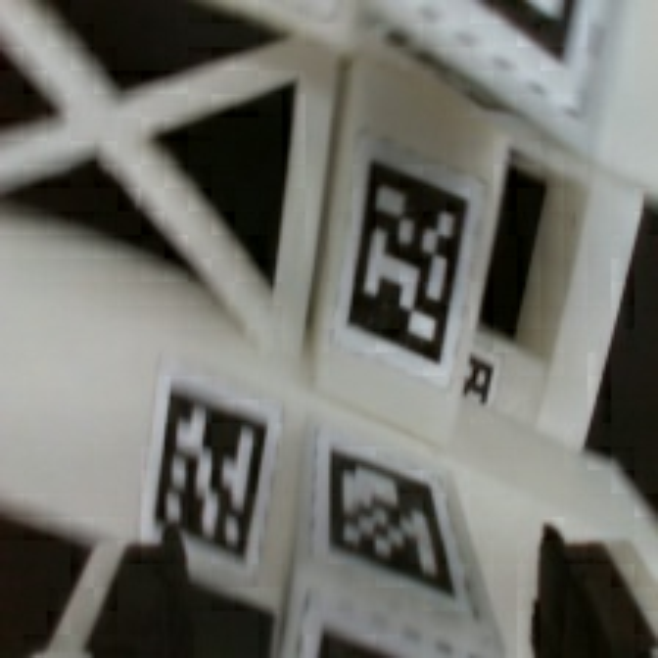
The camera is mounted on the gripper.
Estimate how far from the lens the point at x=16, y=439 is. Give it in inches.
3.7 in, roughly.
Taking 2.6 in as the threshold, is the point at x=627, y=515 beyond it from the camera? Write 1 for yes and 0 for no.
1
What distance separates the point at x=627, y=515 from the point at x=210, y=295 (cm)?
About 10.1 cm, straight-line.
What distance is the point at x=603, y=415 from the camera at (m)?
Close to 0.197 m.
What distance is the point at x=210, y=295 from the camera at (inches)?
Its depth is about 4.3 in.
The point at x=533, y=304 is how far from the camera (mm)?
I'd say 190 mm.
